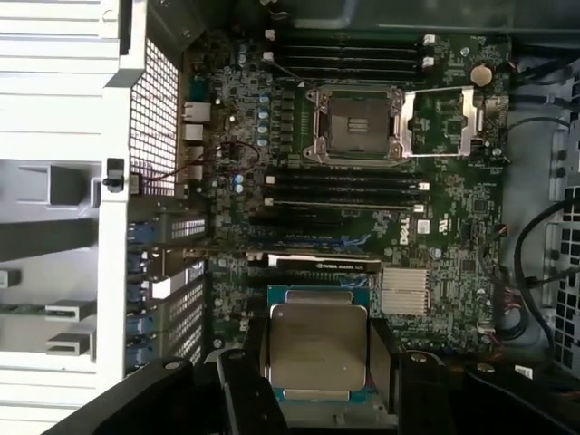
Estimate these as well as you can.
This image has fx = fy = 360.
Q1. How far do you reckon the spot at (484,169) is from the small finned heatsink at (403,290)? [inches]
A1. 5.5 inches

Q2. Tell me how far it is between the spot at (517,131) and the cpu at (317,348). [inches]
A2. 13.0 inches

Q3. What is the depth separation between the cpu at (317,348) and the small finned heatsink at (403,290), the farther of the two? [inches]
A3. 7.4 inches

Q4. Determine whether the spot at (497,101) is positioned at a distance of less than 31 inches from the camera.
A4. yes

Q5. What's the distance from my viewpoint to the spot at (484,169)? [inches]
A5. 13.6 inches

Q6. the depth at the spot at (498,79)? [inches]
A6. 13.4 inches

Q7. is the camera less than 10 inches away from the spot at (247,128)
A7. no

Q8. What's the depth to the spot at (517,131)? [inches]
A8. 14.0 inches

